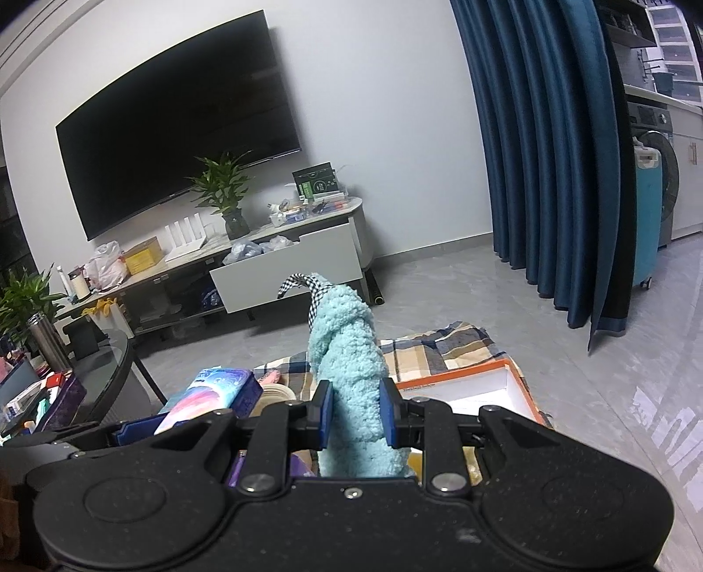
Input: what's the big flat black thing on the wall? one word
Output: TV
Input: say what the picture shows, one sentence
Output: A robot gripper's view of a fluffy light-blue item between its jaws, with a home living room in the background.
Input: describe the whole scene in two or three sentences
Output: A black two-jaw gripper with blue pads is around a fluffy light-blue item with a black-and-white loop, above a table with a plaid cloth and an orange-rimmed white box. Behind it is a living room with a shiny grey floor and a cluttered media console with an open drawer. A curtain hangs to the right, with a washing machine beyond it.
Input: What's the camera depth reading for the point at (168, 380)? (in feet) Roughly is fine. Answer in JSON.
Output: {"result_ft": 4}
